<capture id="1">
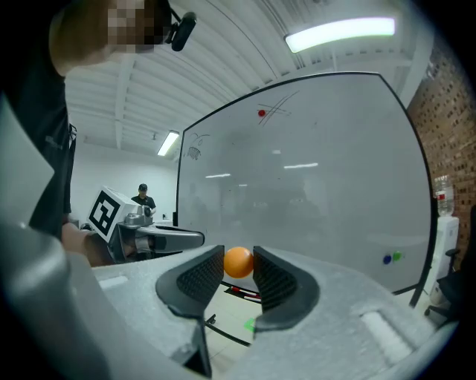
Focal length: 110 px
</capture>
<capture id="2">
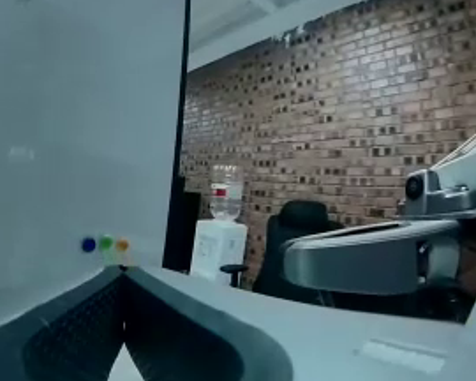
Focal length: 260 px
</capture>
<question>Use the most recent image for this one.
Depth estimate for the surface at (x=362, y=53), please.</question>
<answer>About 181.0 centimetres</answer>
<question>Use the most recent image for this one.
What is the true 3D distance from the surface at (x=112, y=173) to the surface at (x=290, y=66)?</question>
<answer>About 207.0 centimetres</answer>
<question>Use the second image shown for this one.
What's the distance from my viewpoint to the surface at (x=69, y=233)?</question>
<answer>About 44.1 centimetres</answer>
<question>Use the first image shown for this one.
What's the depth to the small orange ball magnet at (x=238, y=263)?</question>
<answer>About 9.9 centimetres</answer>
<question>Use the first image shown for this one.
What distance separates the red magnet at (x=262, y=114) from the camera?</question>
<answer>About 41.4 centimetres</answer>
